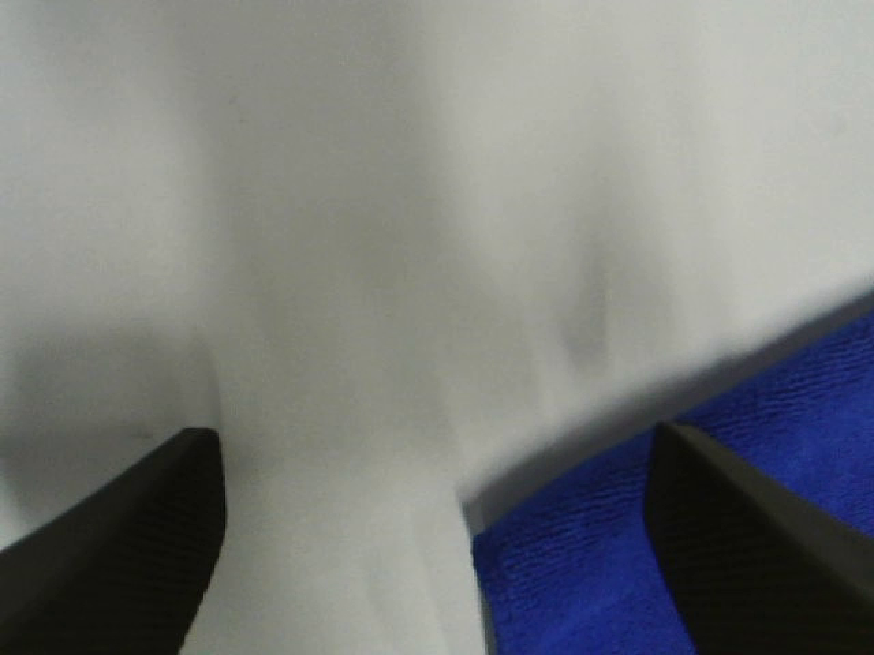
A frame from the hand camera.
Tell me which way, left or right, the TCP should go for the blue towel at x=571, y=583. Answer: Right
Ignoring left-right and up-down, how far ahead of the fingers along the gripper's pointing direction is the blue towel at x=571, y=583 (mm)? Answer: About 15 millimetres
